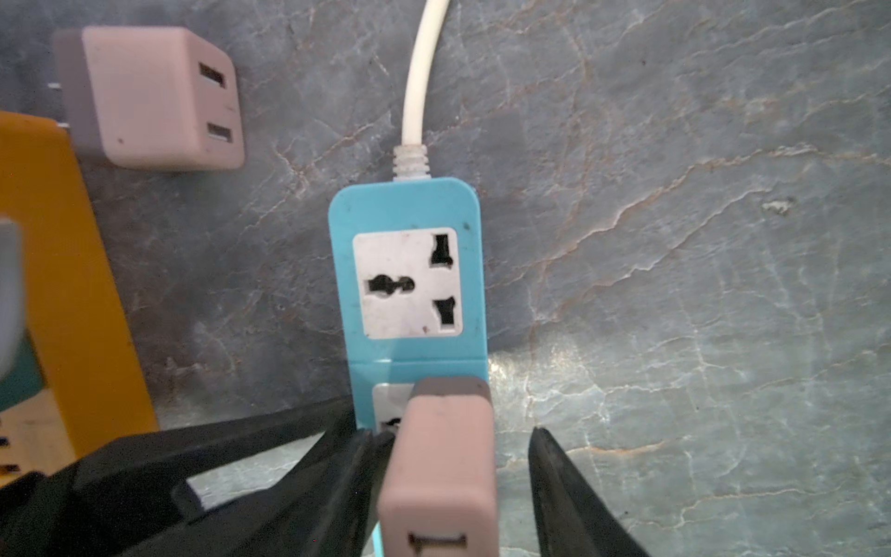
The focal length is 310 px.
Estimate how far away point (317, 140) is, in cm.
12.6
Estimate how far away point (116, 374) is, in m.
0.142
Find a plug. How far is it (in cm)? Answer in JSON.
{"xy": [150, 93], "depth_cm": 10.3}
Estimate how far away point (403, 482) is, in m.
0.066
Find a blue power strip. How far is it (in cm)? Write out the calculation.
Location: (425, 204)
Edge pixels: (341, 309), (484, 293)
Size in the image = √((484 − 341)² + (309 − 293)²) = 144 px
Actual size ≈ 4.8 cm
Depth = focal length × actual size / size in the image = 310 × 4.8 / 144 = 10.3 cm
